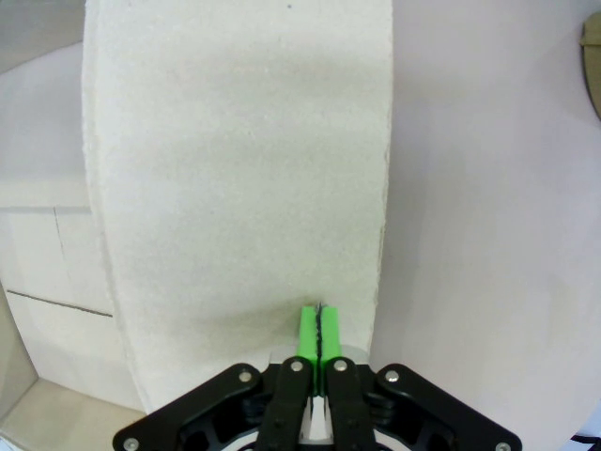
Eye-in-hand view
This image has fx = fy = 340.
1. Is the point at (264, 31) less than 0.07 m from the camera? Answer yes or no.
no
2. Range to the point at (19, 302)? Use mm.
279
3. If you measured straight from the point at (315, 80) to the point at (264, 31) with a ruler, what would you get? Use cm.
2.8
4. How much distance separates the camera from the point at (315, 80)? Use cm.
11.9
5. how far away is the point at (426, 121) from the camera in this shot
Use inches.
7.0
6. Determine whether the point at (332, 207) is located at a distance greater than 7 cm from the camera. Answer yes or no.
yes
